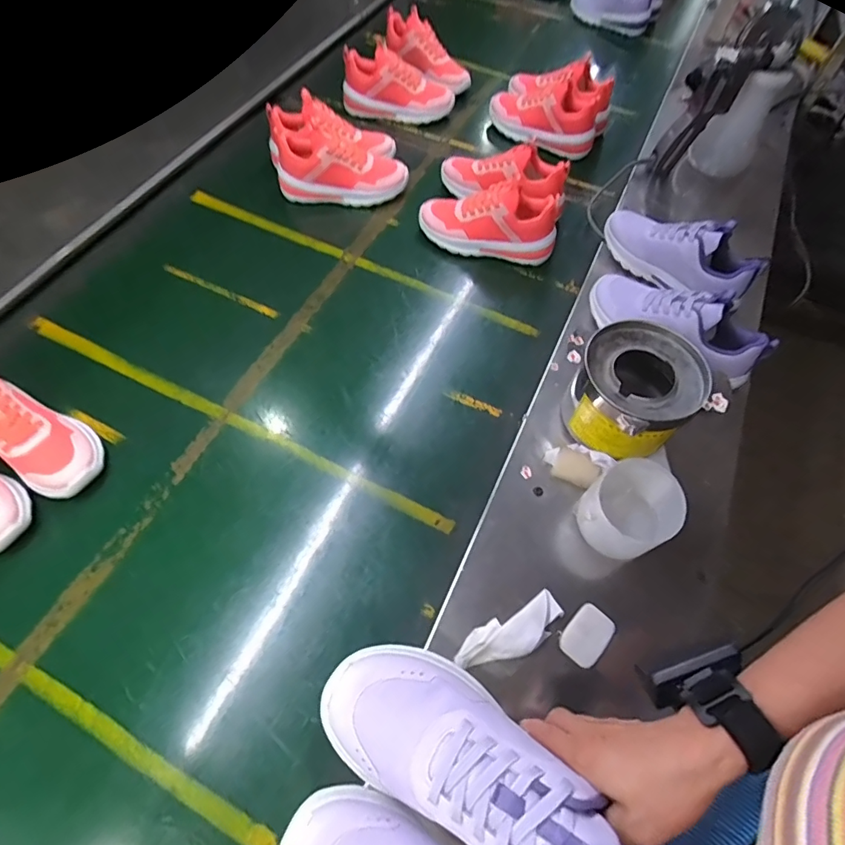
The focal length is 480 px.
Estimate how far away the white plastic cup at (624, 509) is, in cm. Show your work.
Endpoints: (584, 540), (676, 479)
Actual size ≈ 12.4 cm
Size in pixels = √((676 − 584)² + (540 − 479)²) = 110 px
Depth = focal length × actual size / size in pixels = 480 × 12.4 / 110 = 54.1 cm
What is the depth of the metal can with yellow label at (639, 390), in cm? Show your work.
Endpoints: (573, 386), (714, 386)
Actual size ≈ 17.6 cm
Size in pixels = 714 − 573 = 141 px
Depth = focal length × actual size / size in pixels = 480 × 17.6 / 141 = 59.9 cm
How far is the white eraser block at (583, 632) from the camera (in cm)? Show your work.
Endpoints: (604, 613), (569, 659)
Actual size ≈ 6.1 cm
Size in pixels = √((604 − 569)² + (659 − 613)²) = 58 px
Depth = focal length × actual size / size in pixels = 480 × 6.1 / 58 = 50.5 cm
